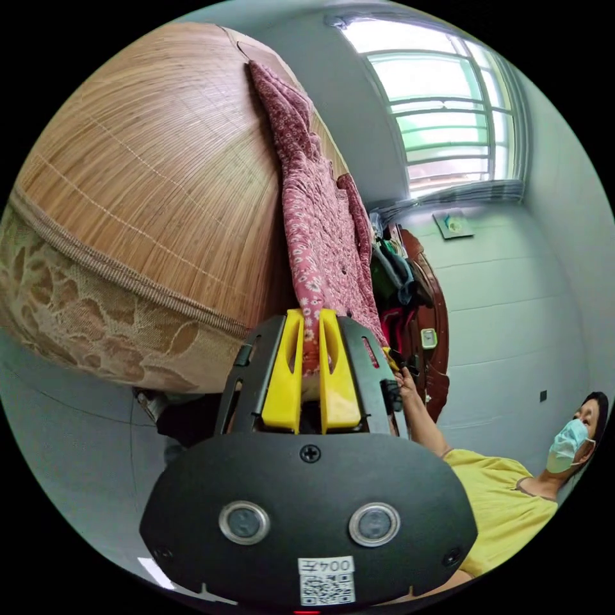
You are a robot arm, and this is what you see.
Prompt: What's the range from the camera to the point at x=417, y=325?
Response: approx. 154.8 cm

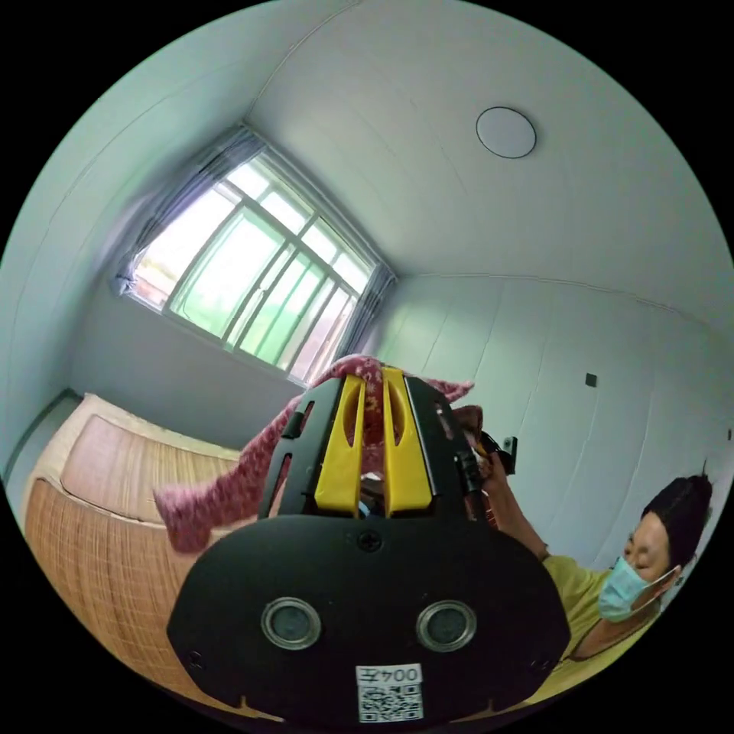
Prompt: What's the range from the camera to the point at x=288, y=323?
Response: approx. 251.4 cm

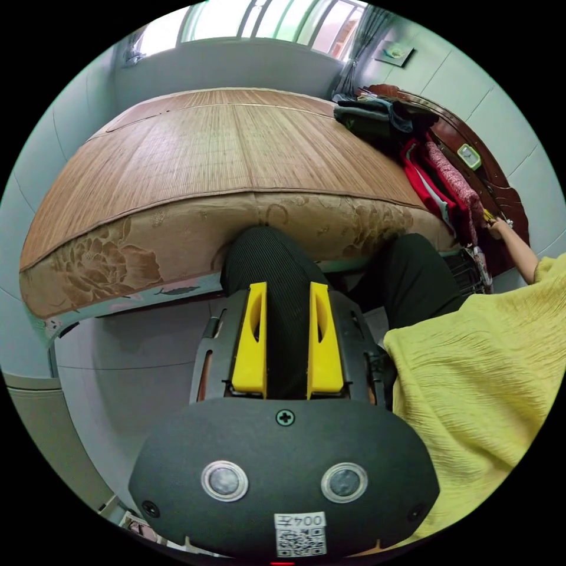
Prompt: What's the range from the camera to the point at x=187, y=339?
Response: approx. 71.5 cm

